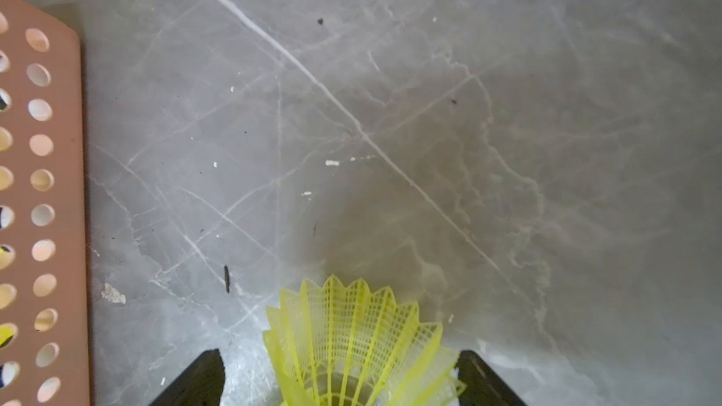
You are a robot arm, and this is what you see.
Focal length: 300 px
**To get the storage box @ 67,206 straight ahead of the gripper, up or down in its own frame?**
up

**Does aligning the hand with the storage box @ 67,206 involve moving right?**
No.

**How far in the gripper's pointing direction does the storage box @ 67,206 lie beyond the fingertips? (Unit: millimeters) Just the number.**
65

